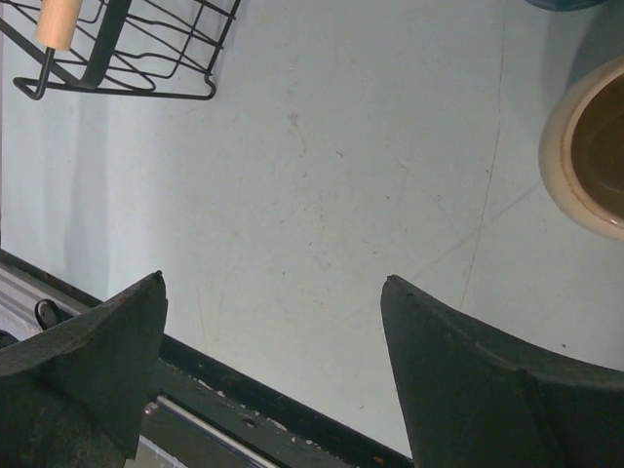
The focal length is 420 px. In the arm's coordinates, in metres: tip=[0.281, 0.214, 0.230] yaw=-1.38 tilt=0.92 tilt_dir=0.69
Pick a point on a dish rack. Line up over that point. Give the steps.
Dish rack: at (160, 31)
Going straight down, the gripper lands at: (421, 228)
Gap right in the image ≈ -0.277 m
Gap up in the image ≈ 0.197 m
Image right, in the arm's axes = (cos(yaw), sin(yaw)) = (cos(-1.38), sin(-1.38)) = (0.190, -0.982)
Image up, in the arm's axes = (-sin(yaw), cos(yaw)) = (0.982, 0.190)
Move = gap right × image right + gap up × image up = -0.277 × (0.190, -0.982) + 0.197 × (0.982, 0.190) = (0.141, 0.309) m
New position = tip + move = (0.281, 0.214) + (0.141, 0.309) = (0.422, 0.523) m
Length of the move = √(0.141² + 0.309²) = 0.340 m
Already lined up (within 0.02 m)? 0.340 ≥ 0.02, so no
